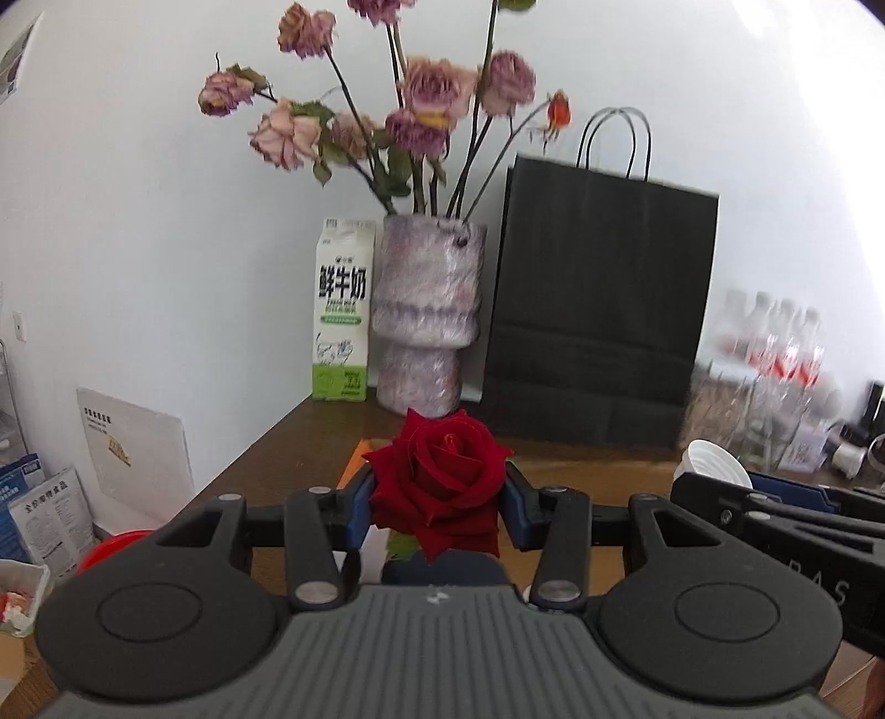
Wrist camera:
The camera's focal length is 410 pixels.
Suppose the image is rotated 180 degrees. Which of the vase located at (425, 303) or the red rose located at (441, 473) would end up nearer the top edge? The red rose
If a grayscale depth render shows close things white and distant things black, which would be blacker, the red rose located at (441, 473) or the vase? The vase
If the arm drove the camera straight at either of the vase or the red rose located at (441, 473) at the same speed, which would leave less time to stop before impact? The red rose
